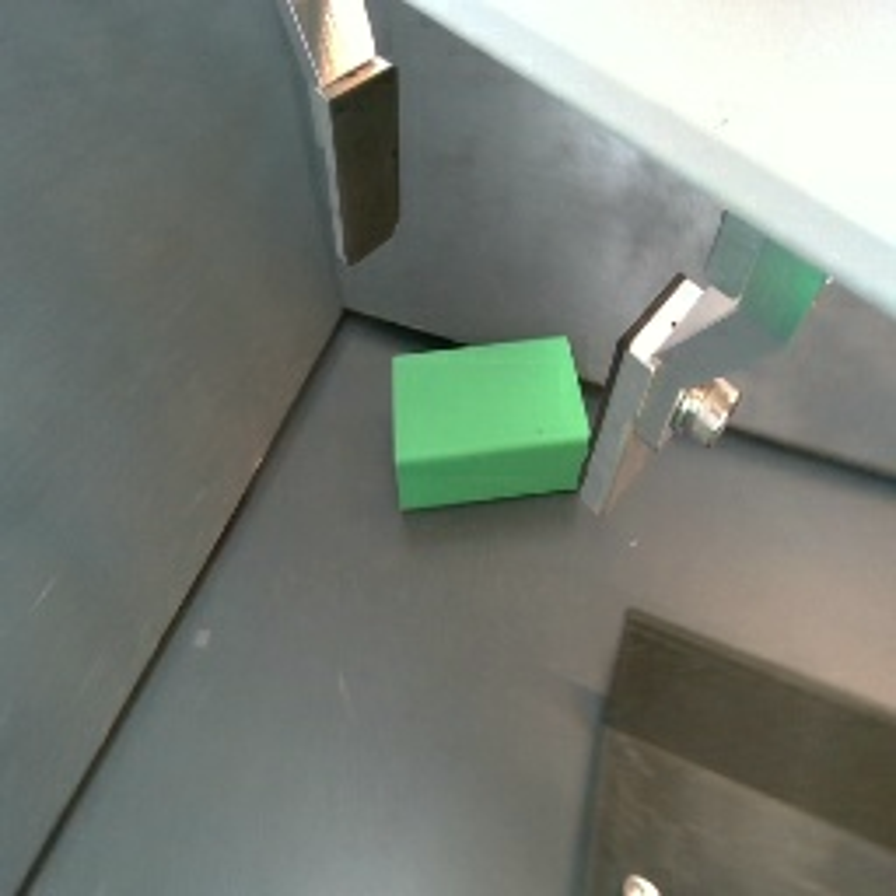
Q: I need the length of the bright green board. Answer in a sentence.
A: Judging from the image, the bright green board is about 0.098m long.
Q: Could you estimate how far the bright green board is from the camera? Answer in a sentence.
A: The bright green board has a depth from the camera of 0.286m.
